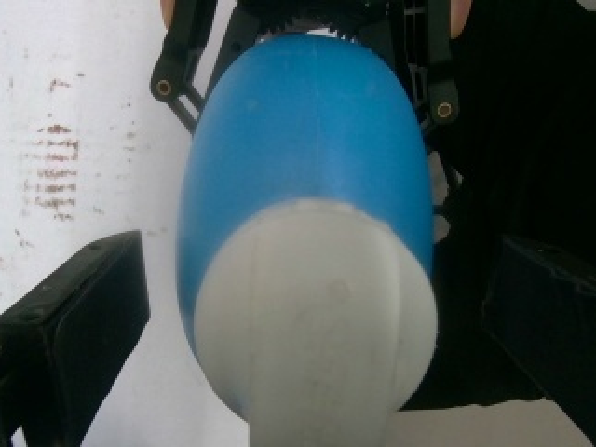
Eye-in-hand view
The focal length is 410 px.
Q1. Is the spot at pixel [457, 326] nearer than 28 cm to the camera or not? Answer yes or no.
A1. No

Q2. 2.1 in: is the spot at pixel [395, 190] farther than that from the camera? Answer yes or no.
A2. Yes

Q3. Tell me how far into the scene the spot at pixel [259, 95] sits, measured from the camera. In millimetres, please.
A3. ~73 mm

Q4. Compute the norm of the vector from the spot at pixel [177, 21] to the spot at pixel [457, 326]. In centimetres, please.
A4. ~42.5 cm

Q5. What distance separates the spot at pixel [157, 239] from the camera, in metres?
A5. ~0.311 m

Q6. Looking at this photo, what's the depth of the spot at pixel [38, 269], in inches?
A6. ~11.9 in

